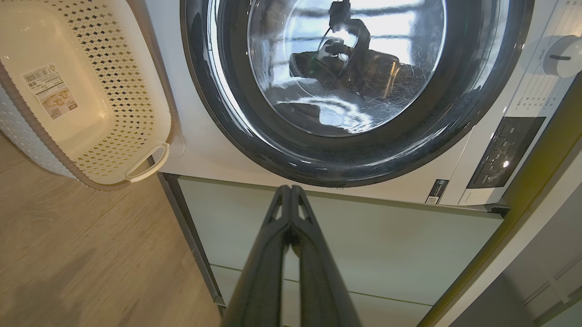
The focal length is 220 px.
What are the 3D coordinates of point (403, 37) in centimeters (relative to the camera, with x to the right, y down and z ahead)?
(16.9, -18.3, 32.5)

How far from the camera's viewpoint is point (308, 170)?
1.434ft

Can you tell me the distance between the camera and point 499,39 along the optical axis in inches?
10.34

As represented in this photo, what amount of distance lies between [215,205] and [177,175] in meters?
0.132

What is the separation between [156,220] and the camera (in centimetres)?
65.1

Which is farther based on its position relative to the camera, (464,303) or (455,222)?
(464,303)

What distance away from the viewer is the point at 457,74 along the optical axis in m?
0.317

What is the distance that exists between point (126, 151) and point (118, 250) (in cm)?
27.3

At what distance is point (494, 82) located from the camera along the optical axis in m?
0.277

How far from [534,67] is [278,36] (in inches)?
14.98

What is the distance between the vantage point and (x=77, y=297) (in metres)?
0.434

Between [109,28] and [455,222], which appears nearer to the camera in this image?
[109,28]

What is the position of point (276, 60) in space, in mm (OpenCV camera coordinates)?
(-23, -169, 381)

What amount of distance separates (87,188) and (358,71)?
0.577 m

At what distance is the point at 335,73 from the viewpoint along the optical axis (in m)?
0.375

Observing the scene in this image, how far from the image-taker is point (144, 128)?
0.474 metres

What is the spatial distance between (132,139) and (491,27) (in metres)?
0.631

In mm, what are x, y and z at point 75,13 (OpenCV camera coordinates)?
(-360, -246, 347)

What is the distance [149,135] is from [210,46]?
0.239 meters

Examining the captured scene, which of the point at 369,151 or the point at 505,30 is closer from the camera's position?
the point at 505,30

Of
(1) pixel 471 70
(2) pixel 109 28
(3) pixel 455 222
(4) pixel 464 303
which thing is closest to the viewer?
(1) pixel 471 70

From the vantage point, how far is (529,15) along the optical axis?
228 mm

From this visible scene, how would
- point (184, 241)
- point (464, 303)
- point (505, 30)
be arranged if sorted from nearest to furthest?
point (505, 30), point (464, 303), point (184, 241)
